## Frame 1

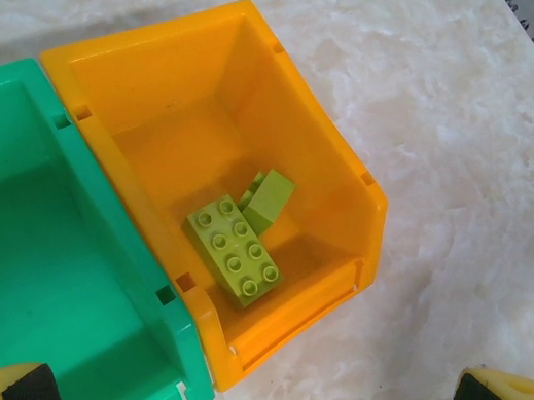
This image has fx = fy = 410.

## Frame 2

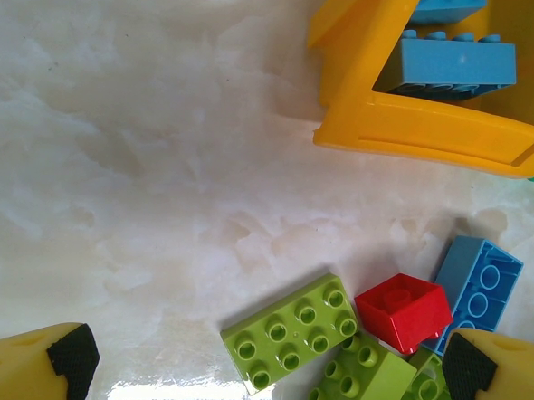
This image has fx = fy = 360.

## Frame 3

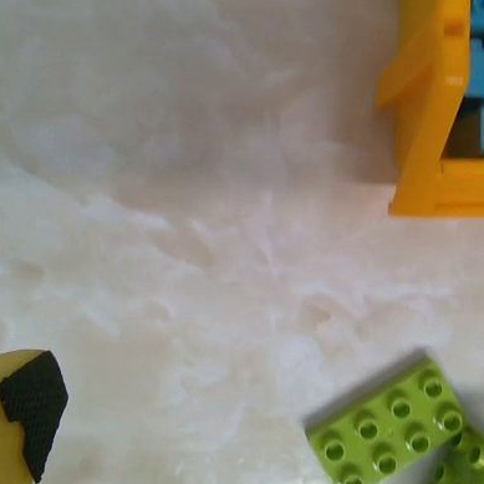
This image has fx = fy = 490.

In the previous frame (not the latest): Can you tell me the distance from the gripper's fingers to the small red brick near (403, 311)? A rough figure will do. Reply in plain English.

The separation between the fingertips and the small red brick near (403, 311) measures 0.09 meters.

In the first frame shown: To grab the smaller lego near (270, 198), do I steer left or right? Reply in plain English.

To center on the smaller lego near (270, 198), the arm must translate right.

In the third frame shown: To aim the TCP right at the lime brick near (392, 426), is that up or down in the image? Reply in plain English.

In the wrist camera image, pointing straight at the lime brick near (392, 426) requires the gripper to move down.

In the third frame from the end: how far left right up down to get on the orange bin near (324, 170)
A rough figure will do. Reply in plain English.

Pointing the fingers straight at the orange bin near (324, 170) calls for a shift of 0.04 meters to the right and 0.01 meters up.

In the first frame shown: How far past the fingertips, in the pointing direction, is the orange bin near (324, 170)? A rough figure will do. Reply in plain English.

Along the gripper's pointing direction, the orange bin near (324, 170) lies ahead of the fingertips by 0.16 meters.

